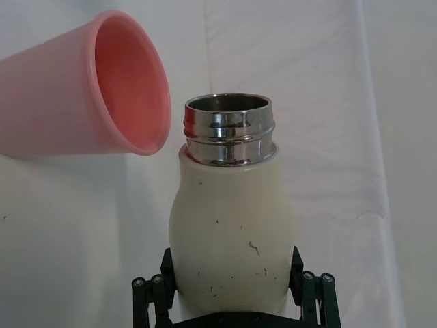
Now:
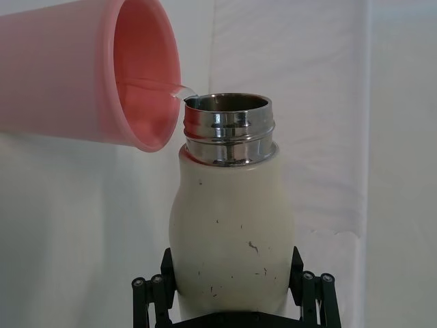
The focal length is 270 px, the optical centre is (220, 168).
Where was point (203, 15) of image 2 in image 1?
[195, 22]
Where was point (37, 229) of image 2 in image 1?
[61, 241]
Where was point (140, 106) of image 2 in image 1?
[135, 117]
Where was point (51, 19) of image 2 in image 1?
[42, 52]
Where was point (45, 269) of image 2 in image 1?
[73, 277]
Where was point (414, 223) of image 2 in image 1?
out of view
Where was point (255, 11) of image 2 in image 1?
[245, 9]
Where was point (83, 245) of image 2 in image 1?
[105, 253]
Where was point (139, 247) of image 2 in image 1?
[160, 251]
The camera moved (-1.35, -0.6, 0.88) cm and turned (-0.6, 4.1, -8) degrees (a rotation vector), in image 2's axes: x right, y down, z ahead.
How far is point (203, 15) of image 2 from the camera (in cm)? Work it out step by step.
In image 1: (195, 22)
Lens distortion: small
With the camera's turn undone = (195, 22) rotated by (0.6, -4.1, 8) degrees = (196, 14)
Parallax in x = 196 - 203 = -7 px, too small to triangulate
Estimated depth ~ 48.1 cm
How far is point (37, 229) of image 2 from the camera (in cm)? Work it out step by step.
In image 1: (61, 241)
Lens distortion: small
With the camera's turn undone = (61, 241) rotated by (0.6, -4.1, 8) degrees = (25, 216)
Parallax in y = 216 - 229 = -13 px
Pixels from centre = 216 - 168 = 48 px
Depth = (focal length * move down - pixels from centre * move ahead) / parallax = (270 * (-0.6) - 48 * 0.88) / (-13) = (-162 - 42.24) / (-13) = -204.24 / (-13) = 15.7 cm
